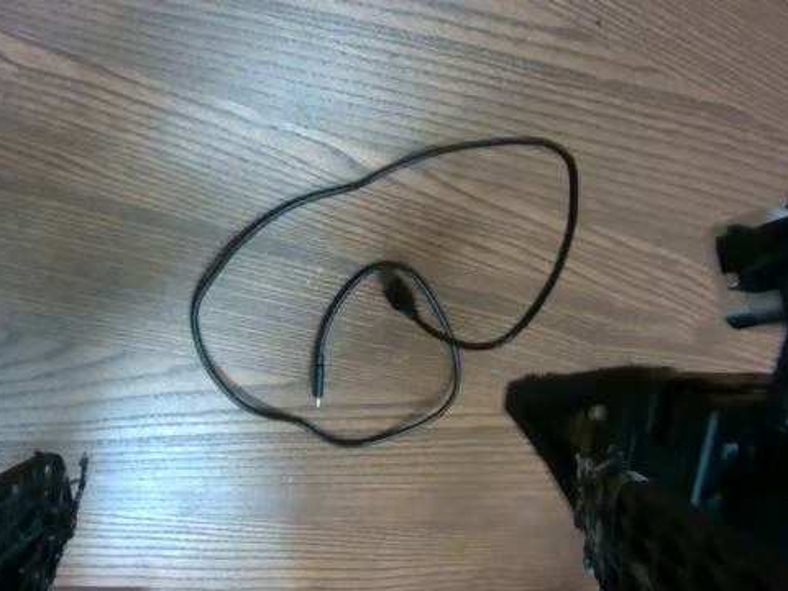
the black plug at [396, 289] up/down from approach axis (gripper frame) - 89mm down.
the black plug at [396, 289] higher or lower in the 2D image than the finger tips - Higher.
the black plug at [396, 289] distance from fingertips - 286mm.
